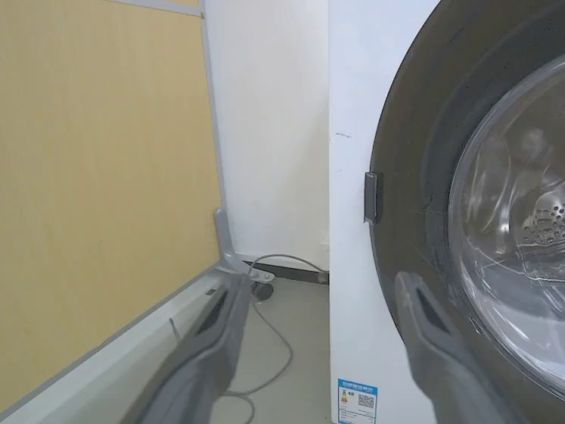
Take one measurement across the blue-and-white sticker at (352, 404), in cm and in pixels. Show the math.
Actual size ~ 6.7 cm
Endpoints: (338, 404), (376, 406)
Apparent size = sqrt((376 - 338)**2 + (406 - 404)**2) = 38 px
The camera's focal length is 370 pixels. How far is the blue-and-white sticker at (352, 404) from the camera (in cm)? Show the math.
Depth = focal length * actual size / apparent size = 370 * 6.7 / 38 = 65.2 cm
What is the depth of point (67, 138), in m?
0.705
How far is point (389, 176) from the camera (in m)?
0.424
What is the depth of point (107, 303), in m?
0.840
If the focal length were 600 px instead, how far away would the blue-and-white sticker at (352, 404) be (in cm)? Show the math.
Depth = focal length * actual size / apparent size = 600 * 6.7 / 38 = 105.8 cm
